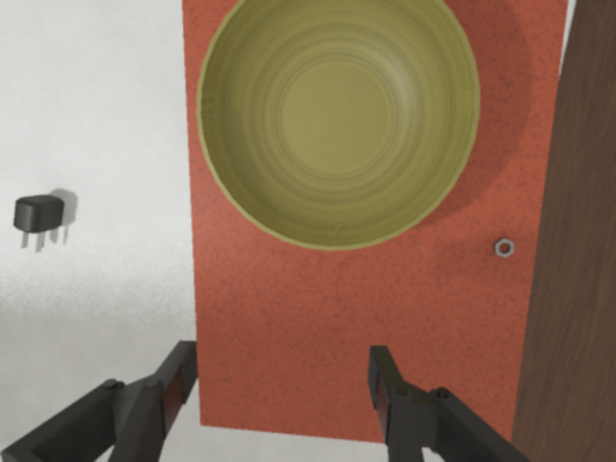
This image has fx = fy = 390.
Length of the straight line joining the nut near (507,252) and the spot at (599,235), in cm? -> 86.4 cm
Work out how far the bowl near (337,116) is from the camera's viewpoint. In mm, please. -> 297 mm
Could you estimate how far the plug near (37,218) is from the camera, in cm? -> 31.4 cm
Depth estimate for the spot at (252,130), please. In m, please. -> 0.297 m
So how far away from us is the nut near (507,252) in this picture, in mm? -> 301 mm
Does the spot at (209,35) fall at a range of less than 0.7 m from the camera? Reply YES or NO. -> YES
